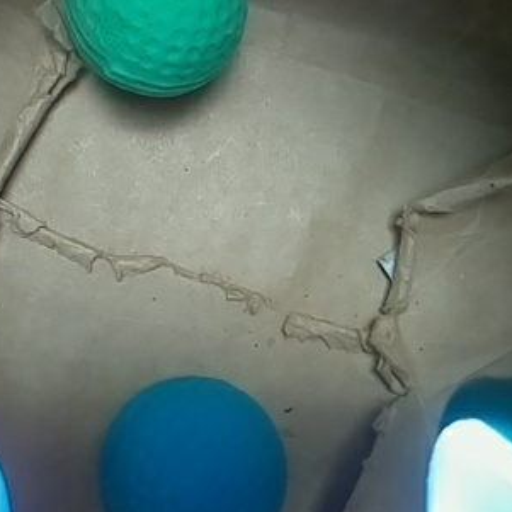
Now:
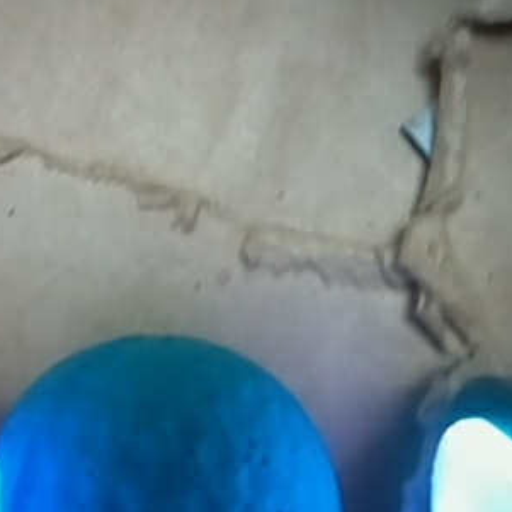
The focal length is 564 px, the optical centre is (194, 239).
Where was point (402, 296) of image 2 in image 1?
[370, 358]
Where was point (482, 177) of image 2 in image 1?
[420, 293]
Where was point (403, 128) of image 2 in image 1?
[378, 261]
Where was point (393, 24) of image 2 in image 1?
[377, 200]
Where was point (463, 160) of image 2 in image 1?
[410, 284]
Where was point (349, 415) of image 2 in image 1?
[336, 421]
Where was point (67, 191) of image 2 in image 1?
[186, 288]
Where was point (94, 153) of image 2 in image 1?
[203, 268]
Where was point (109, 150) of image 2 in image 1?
[211, 266]
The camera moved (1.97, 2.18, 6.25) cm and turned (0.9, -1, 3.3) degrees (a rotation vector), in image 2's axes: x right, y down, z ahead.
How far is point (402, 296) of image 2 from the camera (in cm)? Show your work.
In image 1: (370, 358)
Lens distortion: small
With the camera's turn undone = (370, 358) rotated by (-0.9, 1, -3.3) degrees = (388, 357)
Shift in y = 357 - 296 = 61 px
Pixels from centre = 357 - 239 = 118 px
Depth = (focal length * move down - pixels from centre * move ahead) / shift = (564 * 2.18 - 118 * 6.25) / 61 = (1229.52 - 737.5) / 61 = 492.02 / 61 = 8.1 cm
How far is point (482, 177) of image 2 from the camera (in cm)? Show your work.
In image 1: (420, 293)
Lens distortion: too large to triangulate
Estimated depth: about 8.1 cm
